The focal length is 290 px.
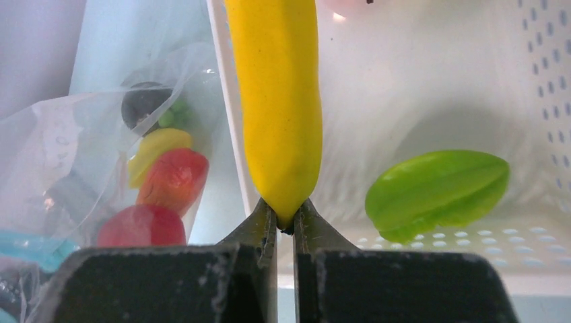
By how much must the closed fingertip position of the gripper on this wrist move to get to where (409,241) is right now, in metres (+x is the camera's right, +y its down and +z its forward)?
(0.090, 0.041, 0.062)

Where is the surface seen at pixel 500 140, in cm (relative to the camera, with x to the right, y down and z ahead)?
(15.6, -1.6, 21.0)

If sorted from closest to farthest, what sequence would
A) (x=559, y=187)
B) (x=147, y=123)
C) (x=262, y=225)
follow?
(x=262, y=225)
(x=559, y=187)
(x=147, y=123)

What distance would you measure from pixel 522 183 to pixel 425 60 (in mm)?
116

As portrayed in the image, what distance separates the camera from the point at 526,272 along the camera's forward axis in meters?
0.155

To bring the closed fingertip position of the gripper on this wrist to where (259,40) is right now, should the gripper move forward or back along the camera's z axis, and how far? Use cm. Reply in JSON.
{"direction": "back", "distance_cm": 4.1}

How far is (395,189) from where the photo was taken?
0.208 meters

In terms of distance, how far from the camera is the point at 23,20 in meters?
0.424

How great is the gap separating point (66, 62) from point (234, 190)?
40.8 centimetres

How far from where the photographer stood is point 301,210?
0.363 ft

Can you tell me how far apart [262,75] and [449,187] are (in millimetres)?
149

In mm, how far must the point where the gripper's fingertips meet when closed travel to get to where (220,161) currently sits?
203

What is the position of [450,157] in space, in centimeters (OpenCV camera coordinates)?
(11.0, -0.4, 19.6)

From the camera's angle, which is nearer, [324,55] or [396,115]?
[396,115]

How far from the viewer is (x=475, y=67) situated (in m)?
0.213

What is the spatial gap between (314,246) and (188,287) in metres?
0.050

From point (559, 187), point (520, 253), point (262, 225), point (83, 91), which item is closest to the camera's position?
point (262, 225)

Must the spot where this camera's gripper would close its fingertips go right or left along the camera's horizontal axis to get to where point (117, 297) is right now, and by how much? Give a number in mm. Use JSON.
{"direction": "left", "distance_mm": 18}

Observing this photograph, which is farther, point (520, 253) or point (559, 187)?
point (559, 187)

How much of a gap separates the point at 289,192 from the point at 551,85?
0.678ft

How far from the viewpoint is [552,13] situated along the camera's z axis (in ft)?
0.631

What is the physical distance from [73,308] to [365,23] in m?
0.271

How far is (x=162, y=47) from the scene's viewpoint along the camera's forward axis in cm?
36.8

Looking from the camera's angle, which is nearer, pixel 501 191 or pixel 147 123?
pixel 501 191

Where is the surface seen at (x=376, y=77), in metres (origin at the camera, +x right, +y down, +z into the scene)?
(0.076, -0.073, 0.247)

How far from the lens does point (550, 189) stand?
0.652 feet

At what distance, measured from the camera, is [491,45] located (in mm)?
208
